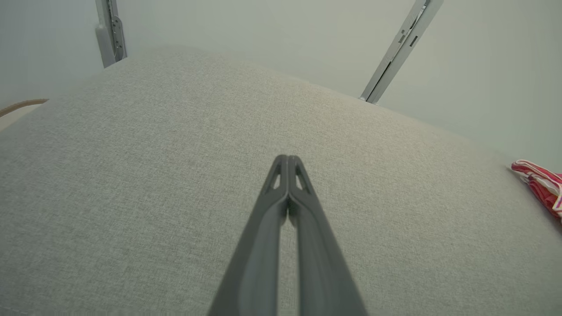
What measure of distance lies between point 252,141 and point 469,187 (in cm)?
36.0

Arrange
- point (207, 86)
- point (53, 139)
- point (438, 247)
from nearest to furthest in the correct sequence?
point (53, 139), point (438, 247), point (207, 86)

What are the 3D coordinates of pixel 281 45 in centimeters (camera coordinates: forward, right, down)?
(76.1, 0.0, -37.6)

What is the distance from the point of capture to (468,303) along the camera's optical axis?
0.699 feet

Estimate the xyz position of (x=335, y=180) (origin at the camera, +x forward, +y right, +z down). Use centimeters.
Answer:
(27.0, 6.9, 3.8)

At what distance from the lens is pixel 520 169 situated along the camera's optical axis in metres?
0.445

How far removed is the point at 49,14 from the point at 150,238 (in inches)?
26.92

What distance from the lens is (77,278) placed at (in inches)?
5.90

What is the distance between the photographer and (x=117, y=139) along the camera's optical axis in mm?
230

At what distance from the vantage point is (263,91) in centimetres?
37.5

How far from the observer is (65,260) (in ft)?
0.504

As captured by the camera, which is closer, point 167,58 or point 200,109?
point 200,109

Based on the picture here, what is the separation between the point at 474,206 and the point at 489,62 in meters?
0.686

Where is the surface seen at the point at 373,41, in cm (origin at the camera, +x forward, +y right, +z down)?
(71.2, 31.3, -37.1)

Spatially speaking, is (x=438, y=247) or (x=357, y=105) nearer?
(x=438, y=247)

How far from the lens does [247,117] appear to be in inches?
12.19

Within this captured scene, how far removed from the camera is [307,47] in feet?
2.473

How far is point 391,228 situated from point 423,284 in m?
0.061

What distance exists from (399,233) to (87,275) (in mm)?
298

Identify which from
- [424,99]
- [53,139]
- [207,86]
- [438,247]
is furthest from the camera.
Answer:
[424,99]

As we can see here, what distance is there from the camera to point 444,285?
0.218m

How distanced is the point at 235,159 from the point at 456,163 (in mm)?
404

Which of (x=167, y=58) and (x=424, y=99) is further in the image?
(x=424, y=99)
